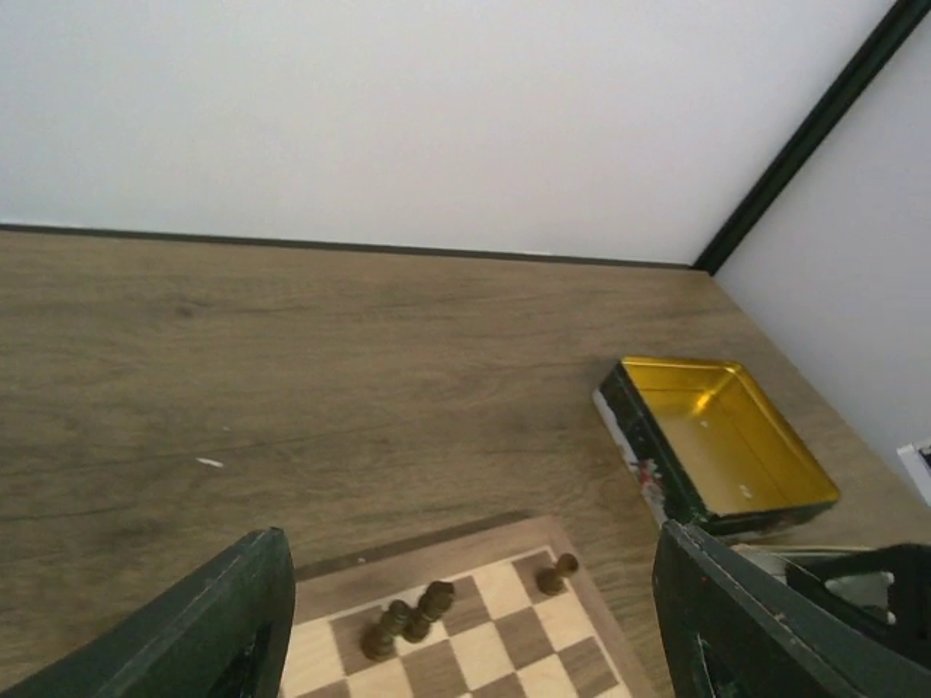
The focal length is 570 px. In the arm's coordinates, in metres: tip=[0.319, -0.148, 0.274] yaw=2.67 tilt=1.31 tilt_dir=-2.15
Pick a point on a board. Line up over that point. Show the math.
Board: at (509, 639)
Going straight down, the gripper lands: below the image
Offset right in the image ≈ 0.112 m
Offset up in the image ≈ 0.092 m
Image right, in the arm's axes = (cos(yaw), sin(yaw)) = (cos(2.67), sin(2.67)) = (-0.891, 0.454)
Image up, in the arm's axes = (-sin(yaw), cos(yaw)) = (-0.454, -0.891)
Move = offset right × image right + offset up × image up = 0.112 × (-0.891, 0.454) + 0.092 × (-0.454, -0.891) = (-0.142, -0.031) m
New position = tip + move = (0.319, -0.148) + (-0.142, -0.031) = (0.177, -0.179) m
Length of the move = √((-0.142)² + (-0.031)²) = 0.145 m
Lined up before the move (within 0.02 m)? 0.145 ≥ 0.02, so no
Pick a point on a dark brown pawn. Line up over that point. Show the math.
Dark brown pawn: at (550, 582)
Going straight down, the gripper lands: below the image
Offset right in the image ≈ 0.137 m
Offset up in the image ≈ 0.126 m
Image right, in the arm's axes = (cos(yaw), sin(yaw)) = (cos(2.67), sin(2.67)) = (-0.891, 0.454)
Image up, in the arm's axes = (-sin(yaw), cos(yaw)) = (-0.454, -0.891)
Move = offset right × image right + offset up × image up = 0.137 × (-0.891, 0.454) + 0.126 × (-0.454, -0.891) = (-0.179, -0.050) m
New position = tip + move = (0.319, -0.148) + (-0.179, -0.050) = (0.140, -0.198) m
Length of the move = √((-0.179)² + (-0.050)²) = 0.186 m
Lined up before the move (within 0.02 m)? 0.186 ≥ 0.02, so no
